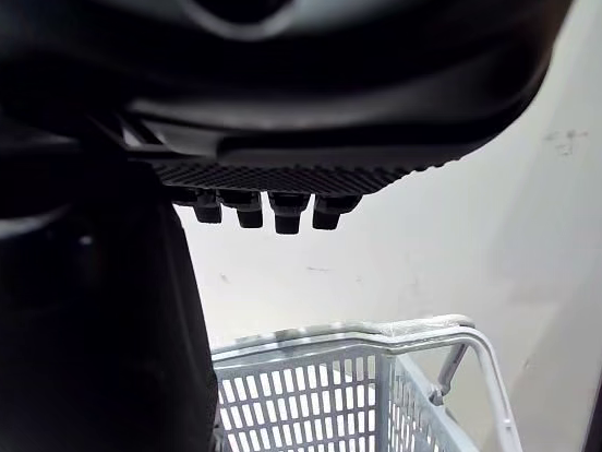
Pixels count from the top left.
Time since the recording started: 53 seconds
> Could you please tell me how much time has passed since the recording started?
53 seconds.
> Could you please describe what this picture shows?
Dark gripper parts fill the top and left of the view, with a pale plastic basket with handles below them and a light, slightly marked surface behind.
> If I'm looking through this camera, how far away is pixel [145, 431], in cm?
Its depth is about 6 cm.
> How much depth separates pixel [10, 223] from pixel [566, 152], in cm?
It's 50 cm deeper.
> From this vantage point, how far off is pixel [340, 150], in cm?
That's 6 cm.
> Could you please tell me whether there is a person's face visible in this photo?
No, there isn't.
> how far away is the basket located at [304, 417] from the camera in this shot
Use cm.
About 41 cm from the camera.
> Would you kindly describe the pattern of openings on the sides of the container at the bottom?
Its sides have rows of narrow, upright rectangular slots.
